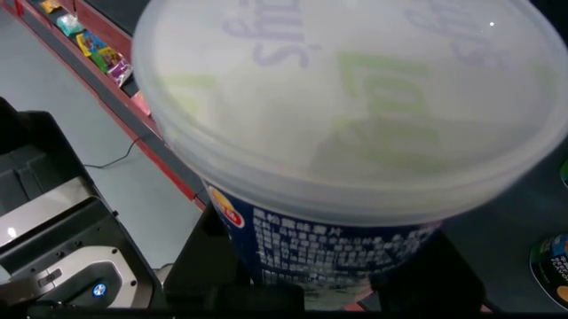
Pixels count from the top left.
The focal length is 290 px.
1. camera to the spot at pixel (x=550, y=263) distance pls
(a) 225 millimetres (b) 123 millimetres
(a)
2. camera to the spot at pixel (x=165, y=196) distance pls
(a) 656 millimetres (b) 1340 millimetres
(b)
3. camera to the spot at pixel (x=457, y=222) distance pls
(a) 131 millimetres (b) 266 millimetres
(b)
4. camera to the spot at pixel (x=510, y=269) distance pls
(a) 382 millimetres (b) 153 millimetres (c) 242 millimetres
(c)
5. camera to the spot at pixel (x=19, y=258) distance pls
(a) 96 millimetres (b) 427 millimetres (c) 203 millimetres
(b)
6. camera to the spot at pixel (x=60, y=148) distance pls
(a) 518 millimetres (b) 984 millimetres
(a)
